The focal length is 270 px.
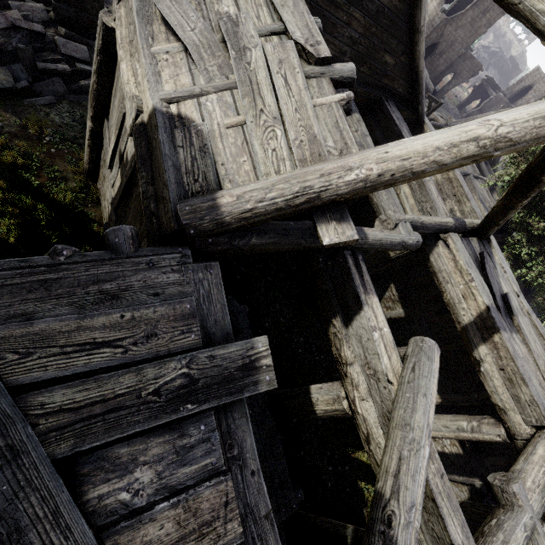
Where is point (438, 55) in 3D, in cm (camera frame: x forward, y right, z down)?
(3562, 2176, -2833)

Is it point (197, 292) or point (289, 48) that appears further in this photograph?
point (289, 48)

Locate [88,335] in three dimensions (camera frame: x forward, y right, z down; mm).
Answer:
(2225, -1498, 511)

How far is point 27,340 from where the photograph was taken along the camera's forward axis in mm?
2078

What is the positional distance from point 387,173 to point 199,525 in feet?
11.6

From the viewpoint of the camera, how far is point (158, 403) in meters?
2.17

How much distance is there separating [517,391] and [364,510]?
6.10 metres

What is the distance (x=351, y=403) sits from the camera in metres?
4.11

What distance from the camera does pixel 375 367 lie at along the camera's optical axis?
3.80m

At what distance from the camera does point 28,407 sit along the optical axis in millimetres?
1911

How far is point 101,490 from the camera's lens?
1928 mm

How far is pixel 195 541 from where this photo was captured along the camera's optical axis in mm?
2008

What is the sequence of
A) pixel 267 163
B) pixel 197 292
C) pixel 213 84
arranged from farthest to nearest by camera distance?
pixel 213 84, pixel 267 163, pixel 197 292

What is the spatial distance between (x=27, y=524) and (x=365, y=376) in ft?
11.9

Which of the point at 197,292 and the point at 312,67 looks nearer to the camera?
the point at 197,292

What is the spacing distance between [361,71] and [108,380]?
8637mm

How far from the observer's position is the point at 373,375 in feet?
12.6

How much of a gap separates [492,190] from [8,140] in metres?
31.7

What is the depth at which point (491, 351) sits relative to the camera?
6.03 metres

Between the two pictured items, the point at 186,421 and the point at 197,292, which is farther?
the point at 197,292

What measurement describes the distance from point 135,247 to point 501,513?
6145mm

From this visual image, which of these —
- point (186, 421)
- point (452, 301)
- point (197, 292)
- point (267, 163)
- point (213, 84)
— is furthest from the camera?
point (452, 301)

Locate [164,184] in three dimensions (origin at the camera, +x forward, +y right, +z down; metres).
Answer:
(3.08, -1.22, -1.00)
